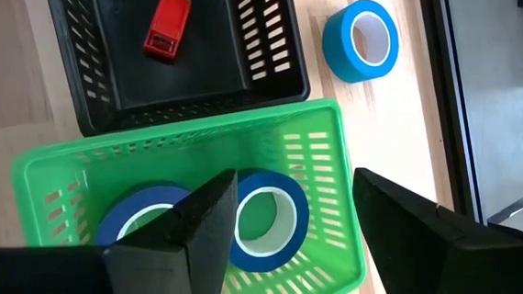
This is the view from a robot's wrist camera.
distance between the blue tape roll at (364,16) and the black bin at (236,72)	0.116 metres
width across the blue tape roll at (364,16)	0.064 metres
nearest pick (the black bin at (236,72), the green bin at (73,175))	The green bin
